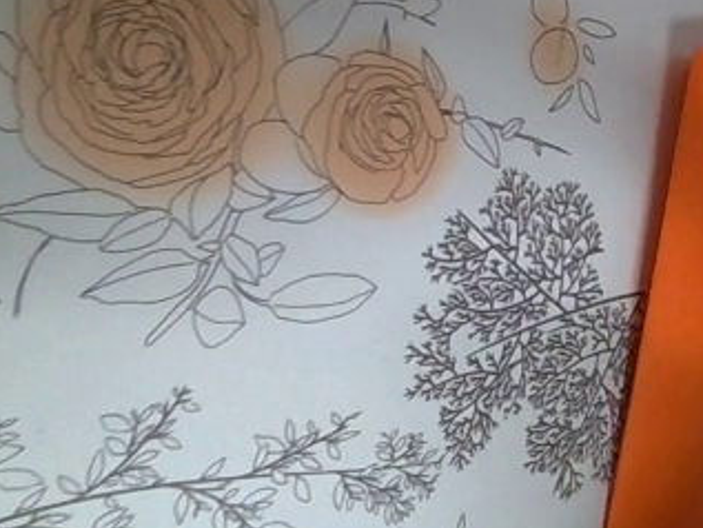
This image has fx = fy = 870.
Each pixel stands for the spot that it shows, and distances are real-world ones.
spatial distance the point at (x=451, y=132) to the point at (x=695, y=484) = 0.11 m
farther item, the point at (x=202, y=220) vs the point at (x=522, y=49) = the point at (x=522, y=49)
the point at (x=695, y=484) depth = 0.21 m
the point at (x=231, y=229) depth from viewpoint = 0.14 m
farther target (the point at (x=451, y=132), the point at (x=661, y=285)) = the point at (x=661, y=285)
